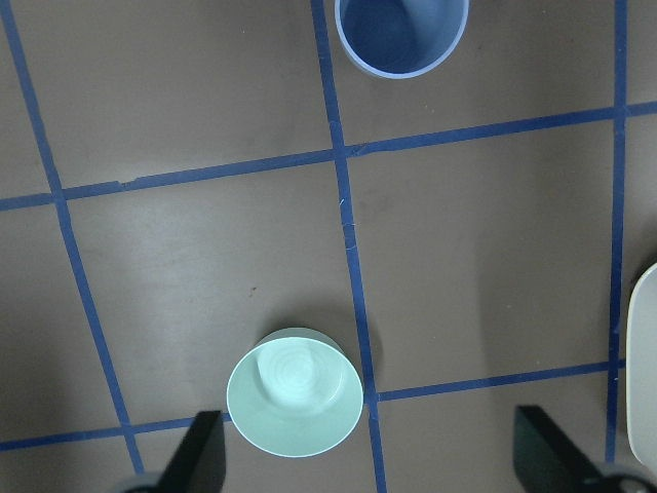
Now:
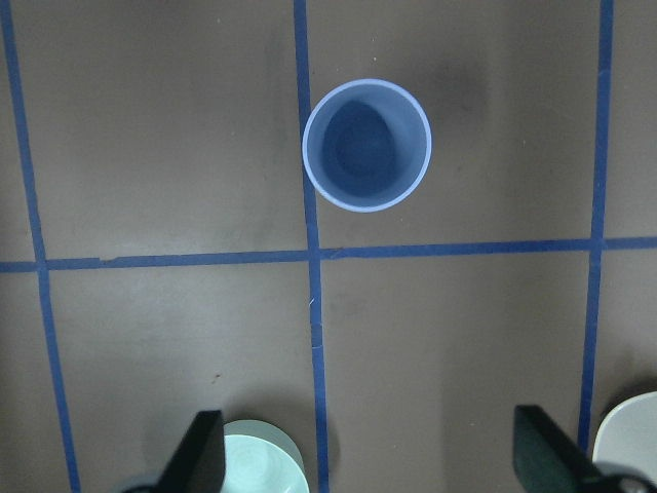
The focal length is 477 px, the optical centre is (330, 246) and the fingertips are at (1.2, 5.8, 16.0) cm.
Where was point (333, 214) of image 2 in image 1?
[355, 107]
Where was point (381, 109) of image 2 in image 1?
out of view
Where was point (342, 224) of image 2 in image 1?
[365, 118]
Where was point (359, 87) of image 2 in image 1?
out of view
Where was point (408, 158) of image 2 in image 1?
[434, 34]
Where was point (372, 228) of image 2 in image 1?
[396, 119]
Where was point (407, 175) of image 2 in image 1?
[433, 51]
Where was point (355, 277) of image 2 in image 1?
[383, 172]
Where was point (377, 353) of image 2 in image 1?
[411, 247]
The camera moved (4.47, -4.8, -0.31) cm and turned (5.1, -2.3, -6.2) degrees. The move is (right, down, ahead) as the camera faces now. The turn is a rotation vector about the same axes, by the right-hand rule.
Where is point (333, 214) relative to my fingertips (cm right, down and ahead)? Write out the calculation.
Match in image 1: (355, 107)
Lens distortion: small
Without the rotation = (355, 107) rotated by (-5.1, 2.3, 6.2) degrees = (386, 156)
Parallax in y = 156 − 214 = -58 px
Pixels from centre = 156 − 246 = -90 px
Depth = (focal length × move down − pixels from centre × move ahead) / parallax = (477 × (-4.8) − (-90) × (-0.31)) / (-58) = (-2289.6 − 27.9) / (-58) = -2317.5 / (-58) = 40.0 cm
Right of the camera = (x − centre x) × depth / focal length = (333 − 330) × 40.0 / 477 = 0.3 cm
Down from the camera = (y − centre y) × depth / focal length = (214 − 246) × 40.0 / 477 = -2.7 cm
From the fingertips = (right, down, depth) − fingertips = (0.3, -2.7, 40.0) − (1.2, 5.8, 16.0) = (-0.9, -8.5, 24.0) cm
If I closed now, would that point be between the fingertips? no
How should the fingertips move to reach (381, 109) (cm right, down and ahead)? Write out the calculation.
Match in image 1: out of view, so can't triangulate
Depth by eye ≈ 36.2 cm
Right of the camera = (x − centre x) × depth / focal length = (381 − 330) × 36.2 / 477 = 3.9 cm
Down from the camera = (y − centre y) × depth / focal length = (109 − 246) × 36.2 / 477 = -10.4 cm
From the fingertips = (right, down, depth) − fingertips = (3.9, -10.4, 36.2) − (1.2, 5.8, 16.0) = (2.7, -16.2, 20.2) cm
If I closed now, would that point be between the fingertips? no
